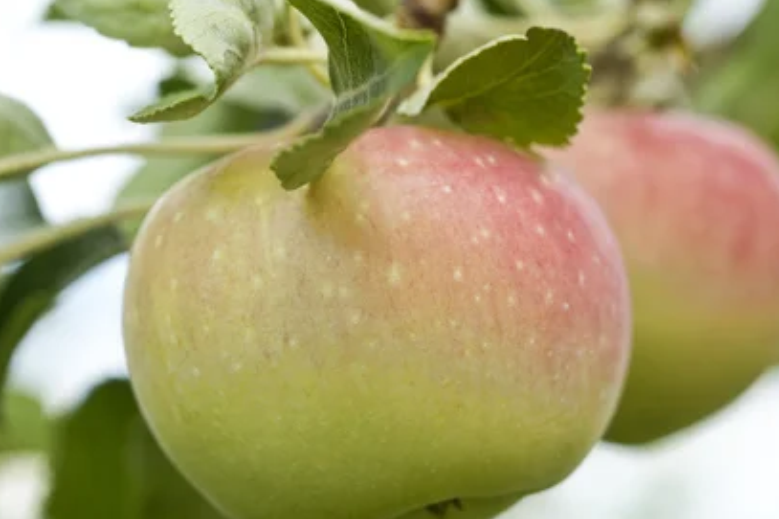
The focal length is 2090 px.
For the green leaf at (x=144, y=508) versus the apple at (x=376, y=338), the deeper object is the green leaf.
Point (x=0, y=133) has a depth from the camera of thirteen inches.
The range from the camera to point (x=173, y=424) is twelve inches.
